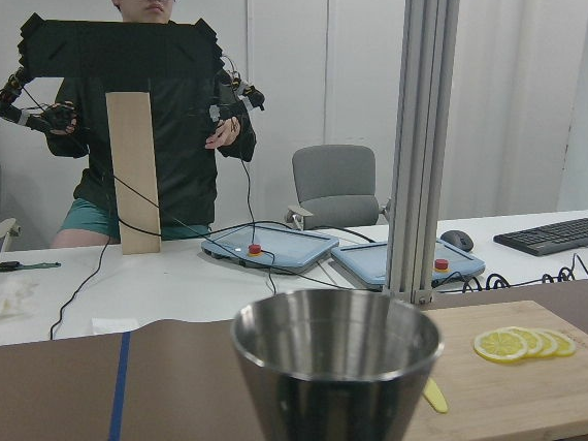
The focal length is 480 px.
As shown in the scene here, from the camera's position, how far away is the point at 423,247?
0.682 meters

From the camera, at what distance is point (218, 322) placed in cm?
65.1

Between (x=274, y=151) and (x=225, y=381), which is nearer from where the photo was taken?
(x=225, y=381)

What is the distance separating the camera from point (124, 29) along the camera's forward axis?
106.9 centimetres

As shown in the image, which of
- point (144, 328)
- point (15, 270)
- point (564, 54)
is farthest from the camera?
point (564, 54)

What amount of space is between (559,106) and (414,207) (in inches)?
80.97

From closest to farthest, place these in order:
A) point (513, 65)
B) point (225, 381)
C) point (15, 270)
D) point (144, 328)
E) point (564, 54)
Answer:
point (225, 381) → point (144, 328) → point (15, 270) → point (564, 54) → point (513, 65)

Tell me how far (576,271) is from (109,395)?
1.066 m

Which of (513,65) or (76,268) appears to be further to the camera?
(513,65)

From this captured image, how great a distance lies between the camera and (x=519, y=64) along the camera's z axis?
2.484 metres

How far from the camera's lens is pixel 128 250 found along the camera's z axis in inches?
47.34

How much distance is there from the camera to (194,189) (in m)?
1.512

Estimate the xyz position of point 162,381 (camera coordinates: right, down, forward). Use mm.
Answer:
(-145, 178, 525)

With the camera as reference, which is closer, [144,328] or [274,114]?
[144,328]

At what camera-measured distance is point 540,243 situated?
1261 mm

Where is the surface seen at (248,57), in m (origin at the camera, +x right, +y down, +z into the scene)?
(-0.230, -0.816, 2.414)

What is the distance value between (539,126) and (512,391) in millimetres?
2279

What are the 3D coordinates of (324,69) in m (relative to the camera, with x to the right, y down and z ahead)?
(0.160, -0.794, 2.546)

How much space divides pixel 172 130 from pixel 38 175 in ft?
3.915

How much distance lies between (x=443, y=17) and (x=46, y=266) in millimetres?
990

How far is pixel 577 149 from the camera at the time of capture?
2.293 meters

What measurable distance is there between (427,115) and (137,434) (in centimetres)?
50.4

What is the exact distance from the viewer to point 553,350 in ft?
1.800
